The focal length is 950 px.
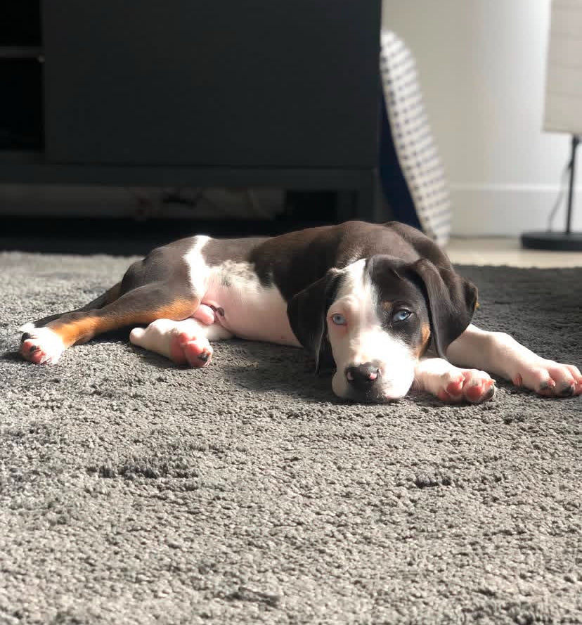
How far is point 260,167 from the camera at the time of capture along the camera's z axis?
3.96 meters

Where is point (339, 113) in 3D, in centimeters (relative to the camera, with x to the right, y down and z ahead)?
(20, -82, 393)

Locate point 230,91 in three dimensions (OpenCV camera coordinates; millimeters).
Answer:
(-246, -905, 3893)

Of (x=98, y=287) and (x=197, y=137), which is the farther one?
(x=197, y=137)

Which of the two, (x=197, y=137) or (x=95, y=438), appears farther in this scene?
(x=197, y=137)

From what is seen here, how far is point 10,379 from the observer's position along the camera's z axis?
1.96m

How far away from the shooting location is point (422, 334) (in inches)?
73.3

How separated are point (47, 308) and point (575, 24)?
2788 millimetres

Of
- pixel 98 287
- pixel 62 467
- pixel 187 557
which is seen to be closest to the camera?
pixel 187 557

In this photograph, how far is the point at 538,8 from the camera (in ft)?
15.4

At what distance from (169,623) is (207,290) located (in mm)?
1316

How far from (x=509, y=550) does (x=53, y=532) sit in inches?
24.5

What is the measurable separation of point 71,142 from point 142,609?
3089 millimetres

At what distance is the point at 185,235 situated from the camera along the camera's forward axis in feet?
14.5

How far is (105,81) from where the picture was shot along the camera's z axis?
12.7ft

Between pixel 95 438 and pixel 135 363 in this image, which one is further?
pixel 135 363

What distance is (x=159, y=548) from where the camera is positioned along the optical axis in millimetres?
1271

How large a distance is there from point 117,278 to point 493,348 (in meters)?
1.65

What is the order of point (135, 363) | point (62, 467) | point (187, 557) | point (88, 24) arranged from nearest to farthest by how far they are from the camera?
point (187, 557)
point (62, 467)
point (135, 363)
point (88, 24)

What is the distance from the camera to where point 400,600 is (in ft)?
3.75

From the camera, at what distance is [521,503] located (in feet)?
4.62

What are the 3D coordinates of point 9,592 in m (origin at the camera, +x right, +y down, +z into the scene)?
(-0.34, 0.34, 1.15)

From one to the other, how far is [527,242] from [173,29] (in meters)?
1.92
